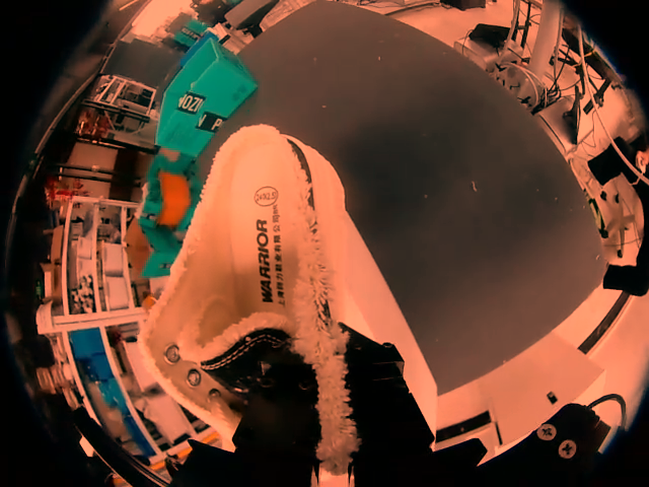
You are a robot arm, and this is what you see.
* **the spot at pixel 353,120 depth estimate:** 319 millimetres
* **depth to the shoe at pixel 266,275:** 116 millimetres
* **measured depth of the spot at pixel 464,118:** 241 millimetres
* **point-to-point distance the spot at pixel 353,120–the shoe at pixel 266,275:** 320 millimetres
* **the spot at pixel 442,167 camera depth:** 262 millimetres
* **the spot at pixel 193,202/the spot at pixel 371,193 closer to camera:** The spot at pixel 371,193
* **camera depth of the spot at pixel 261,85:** 425 millimetres
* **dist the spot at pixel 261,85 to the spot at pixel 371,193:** 445 millimetres
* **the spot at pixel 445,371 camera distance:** 248 millimetres
